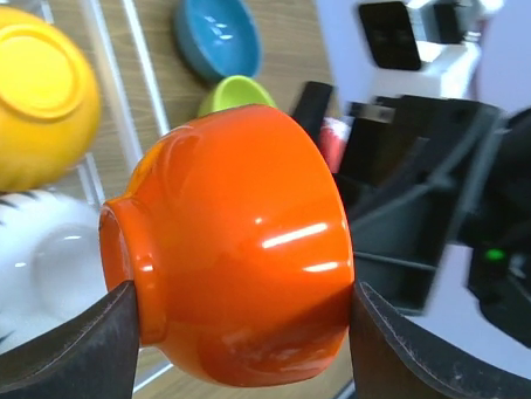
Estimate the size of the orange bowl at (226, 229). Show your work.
Actual span ≈ 9.0 cm
Edge pixels: (202, 118), (250, 385)
Apparent span = √((250 - 202)² + (385 - 118)²) = 271 px
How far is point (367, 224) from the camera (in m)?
0.199
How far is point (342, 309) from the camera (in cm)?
13.8
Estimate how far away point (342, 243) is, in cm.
13.3
